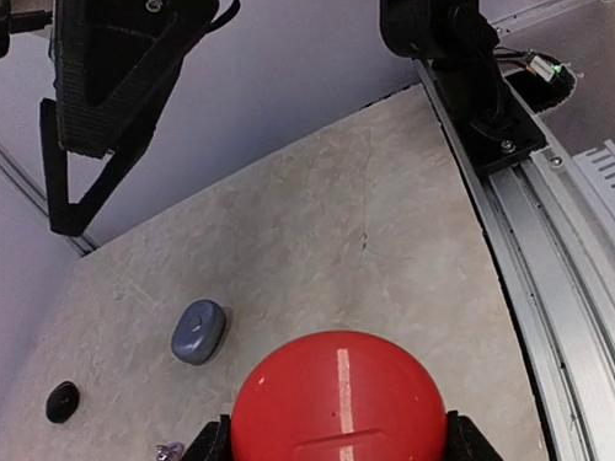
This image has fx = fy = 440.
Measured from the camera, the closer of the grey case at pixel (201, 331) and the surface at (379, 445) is the surface at (379, 445).
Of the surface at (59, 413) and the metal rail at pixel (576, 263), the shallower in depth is the metal rail at pixel (576, 263).
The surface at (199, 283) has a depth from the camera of 472 mm.
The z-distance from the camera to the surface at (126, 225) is 829 mm.
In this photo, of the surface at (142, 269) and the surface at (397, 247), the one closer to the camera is the surface at (397, 247).
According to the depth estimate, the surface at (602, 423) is 170 mm from the camera.
